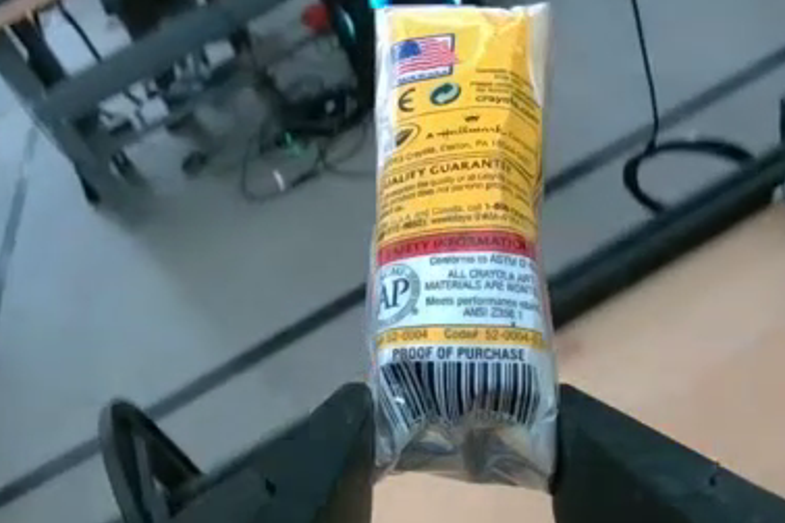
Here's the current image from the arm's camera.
**Width across the yellow-and-white packet, please.**
1.0 inches.

